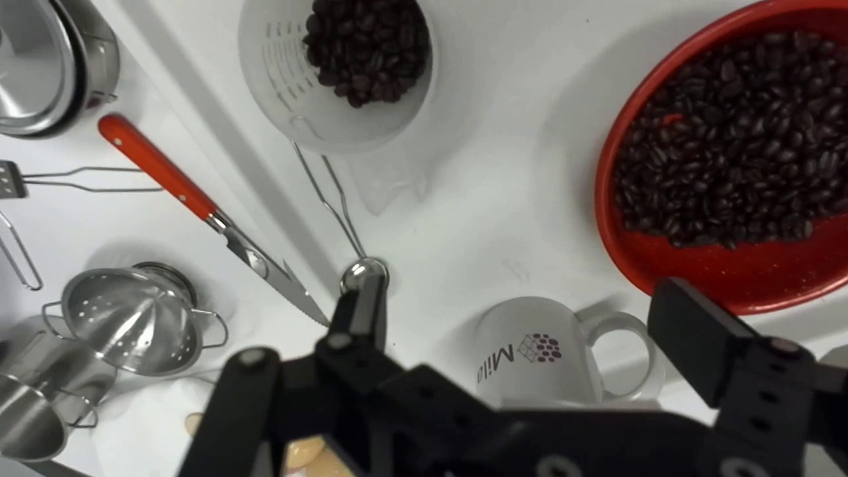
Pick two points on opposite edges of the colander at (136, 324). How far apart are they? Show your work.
Real size ≈ 9.7 cm
Edges: (86, 271), (181, 371)
Size in pixels = √((181 − 86)² + (371 − 271)²) = 138 px
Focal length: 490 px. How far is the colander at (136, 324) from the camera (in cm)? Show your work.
Depth = focal length × real size / size in pixels = 490 × 9.7 / 138 = 34.4 cm
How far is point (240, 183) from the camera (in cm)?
29.8
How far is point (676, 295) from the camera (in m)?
0.143
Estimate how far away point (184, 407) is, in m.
0.401
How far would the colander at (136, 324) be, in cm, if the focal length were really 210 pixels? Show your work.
Depth = focal length × real size / size in pixels = 210 × 9.7 / 138 = 14.8 cm
